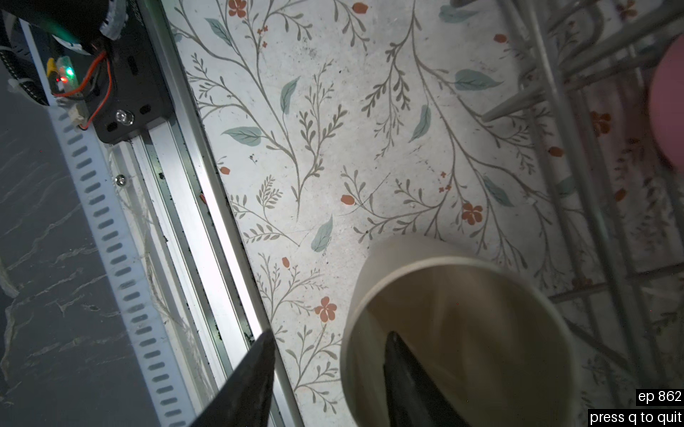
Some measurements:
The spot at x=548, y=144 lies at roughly 16.6 centimetres from the camera.
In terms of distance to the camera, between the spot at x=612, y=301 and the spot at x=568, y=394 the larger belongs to the spot at x=612, y=301.
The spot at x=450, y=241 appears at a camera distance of 18.0 centimetres.
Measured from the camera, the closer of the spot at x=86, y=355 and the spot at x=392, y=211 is the spot at x=392, y=211.
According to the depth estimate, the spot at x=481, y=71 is 16.9 centimetres from the camera.
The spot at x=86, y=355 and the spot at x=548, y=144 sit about 42.9 centimetres from each other.
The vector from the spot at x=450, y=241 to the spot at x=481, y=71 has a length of 11.5 centimetres.
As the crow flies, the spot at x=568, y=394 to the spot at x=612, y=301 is 14.9 centimetres.
